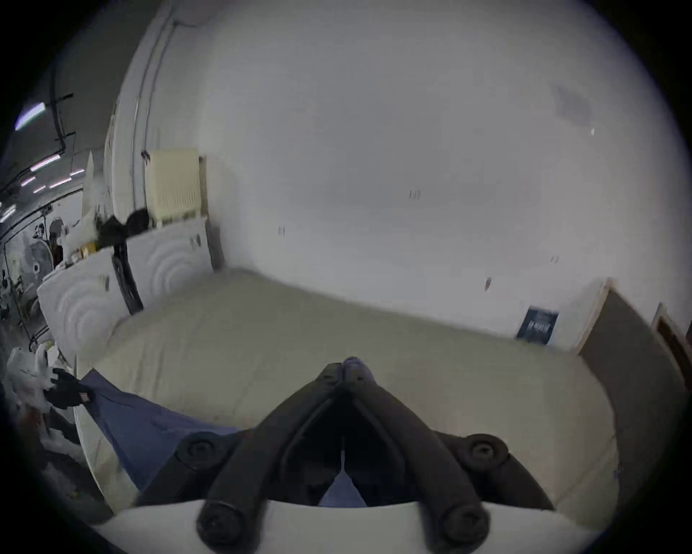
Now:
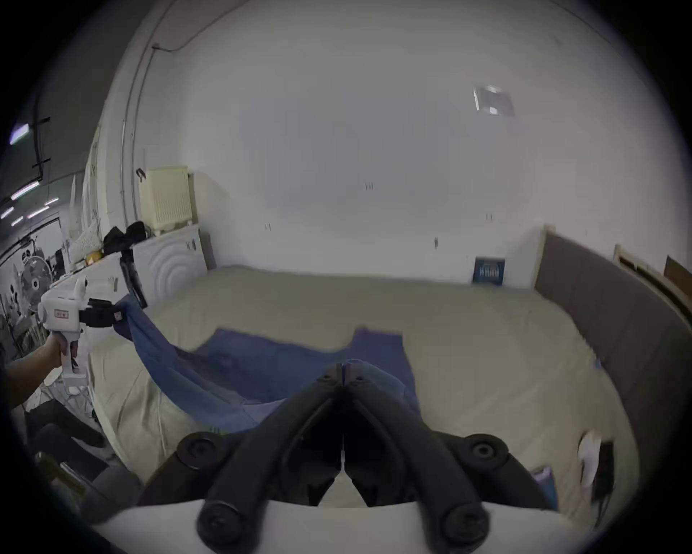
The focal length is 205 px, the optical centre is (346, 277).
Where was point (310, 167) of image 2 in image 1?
[339, 163]
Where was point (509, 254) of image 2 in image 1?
[564, 308]
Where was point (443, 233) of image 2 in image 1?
[498, 273]
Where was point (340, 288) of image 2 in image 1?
[359, 328]
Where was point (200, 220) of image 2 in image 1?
[210, 210]
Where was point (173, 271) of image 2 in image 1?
[173, 268]
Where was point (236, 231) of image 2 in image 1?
[246, 229]
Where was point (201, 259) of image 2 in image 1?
[206, 257]
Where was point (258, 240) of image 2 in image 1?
[270, 244]
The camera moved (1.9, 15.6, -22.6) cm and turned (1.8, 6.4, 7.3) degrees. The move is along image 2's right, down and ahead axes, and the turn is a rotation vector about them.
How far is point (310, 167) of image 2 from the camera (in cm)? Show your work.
Same point in image 1: (339, 163)
Lens distortion: too large to triangulate
Depth by eye ≈ 99.1 cm
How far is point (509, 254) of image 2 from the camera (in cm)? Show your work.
Same point in image 1: (564, 308)
Lens distortion: too large to triangulate
Depth by eye ≈ 85.5 cm
